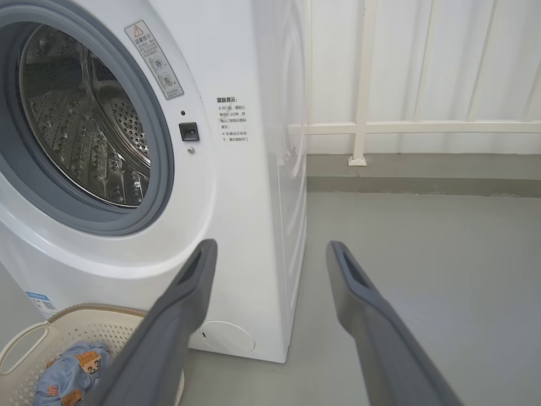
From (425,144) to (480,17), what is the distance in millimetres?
453

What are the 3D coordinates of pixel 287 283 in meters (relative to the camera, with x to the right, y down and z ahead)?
(0.030, 0.143, 0.485)

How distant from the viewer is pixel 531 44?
2.836 feet

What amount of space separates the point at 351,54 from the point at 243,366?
1002mm

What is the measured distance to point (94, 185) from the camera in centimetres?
53.4

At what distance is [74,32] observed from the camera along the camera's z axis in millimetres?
282

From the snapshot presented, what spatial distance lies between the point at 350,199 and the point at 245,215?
0.763 m

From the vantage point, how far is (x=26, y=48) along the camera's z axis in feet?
1.271

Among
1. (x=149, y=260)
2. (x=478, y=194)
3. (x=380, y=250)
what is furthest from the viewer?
(x=478, y=194)

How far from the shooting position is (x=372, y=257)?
0.760 meters

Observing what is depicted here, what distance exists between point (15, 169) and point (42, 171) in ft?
0.158

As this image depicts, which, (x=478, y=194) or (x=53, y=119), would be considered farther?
(x=478, y=194)

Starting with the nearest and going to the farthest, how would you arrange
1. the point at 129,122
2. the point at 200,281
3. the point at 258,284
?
the point at 200,281
the point at 258,284
the point at 129,122

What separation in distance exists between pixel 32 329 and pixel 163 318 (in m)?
0.606

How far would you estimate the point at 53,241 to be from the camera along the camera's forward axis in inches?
18.88

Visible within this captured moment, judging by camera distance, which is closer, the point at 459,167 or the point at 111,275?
the point at 111,275

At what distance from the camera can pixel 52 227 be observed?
0.463 m

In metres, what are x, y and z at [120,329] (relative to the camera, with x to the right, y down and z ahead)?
(-0.292, 0.248, 0.522)

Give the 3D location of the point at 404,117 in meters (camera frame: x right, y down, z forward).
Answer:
(0.511, -0.326, 1.049)

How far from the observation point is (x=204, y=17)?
0.792 feet

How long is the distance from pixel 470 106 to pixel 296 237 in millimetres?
896

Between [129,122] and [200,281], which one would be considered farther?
[129,122]

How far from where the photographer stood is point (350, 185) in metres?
1.057
